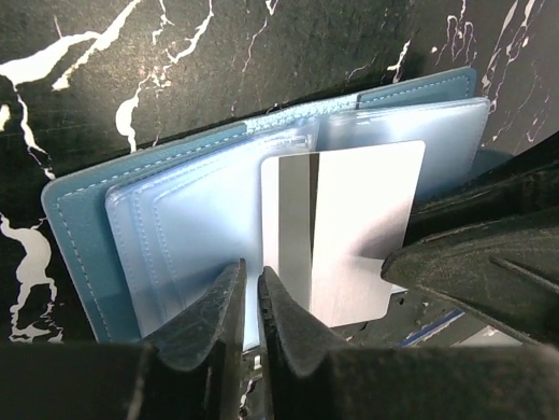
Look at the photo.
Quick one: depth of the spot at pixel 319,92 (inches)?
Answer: about 5.4 in
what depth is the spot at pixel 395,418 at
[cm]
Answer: about 3.1 cm
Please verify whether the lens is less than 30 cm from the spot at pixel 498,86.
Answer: yep
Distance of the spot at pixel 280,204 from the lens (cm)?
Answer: about 13.8 cm
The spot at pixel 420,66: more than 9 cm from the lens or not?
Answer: yep
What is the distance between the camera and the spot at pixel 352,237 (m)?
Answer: about 0.154 m
